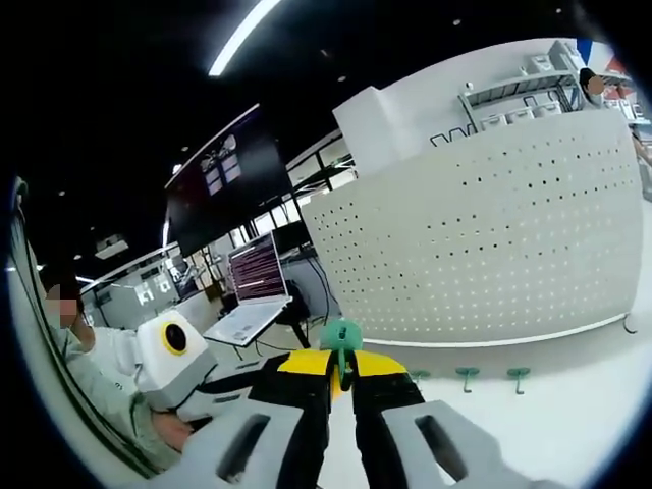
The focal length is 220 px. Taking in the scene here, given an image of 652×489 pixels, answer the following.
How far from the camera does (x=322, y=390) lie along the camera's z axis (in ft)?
0.220

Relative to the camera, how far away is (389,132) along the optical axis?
240.1 cm

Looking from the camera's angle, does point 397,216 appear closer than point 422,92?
Yes

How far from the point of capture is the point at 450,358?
1.120 ft

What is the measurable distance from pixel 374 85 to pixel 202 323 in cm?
493.8

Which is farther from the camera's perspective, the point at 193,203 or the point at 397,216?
the point at 193,203

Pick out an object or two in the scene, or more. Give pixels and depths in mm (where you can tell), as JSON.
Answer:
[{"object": "green hook", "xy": [340, 336], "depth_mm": 118}, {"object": "table", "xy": [571, 408]}, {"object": "mounting plate", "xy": [489, 234], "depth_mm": 269}, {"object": "laptop", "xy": [250, 295], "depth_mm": 823}]

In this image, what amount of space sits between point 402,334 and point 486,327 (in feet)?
0.612

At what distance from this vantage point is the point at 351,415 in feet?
0.996

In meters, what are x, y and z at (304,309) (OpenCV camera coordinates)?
(-0.454, 0.772, 2.748)

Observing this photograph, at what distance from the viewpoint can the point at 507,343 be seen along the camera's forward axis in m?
0.287

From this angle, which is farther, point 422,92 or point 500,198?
point 422,92

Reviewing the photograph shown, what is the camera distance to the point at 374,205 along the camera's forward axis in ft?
1.225

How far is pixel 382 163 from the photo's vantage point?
2619 millimetres

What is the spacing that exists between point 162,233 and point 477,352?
568.5cm

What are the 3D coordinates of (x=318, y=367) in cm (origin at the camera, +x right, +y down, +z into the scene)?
(-0.9, 5.1, 8.5)

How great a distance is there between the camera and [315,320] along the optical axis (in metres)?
2.595

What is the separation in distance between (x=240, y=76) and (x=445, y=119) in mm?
2388
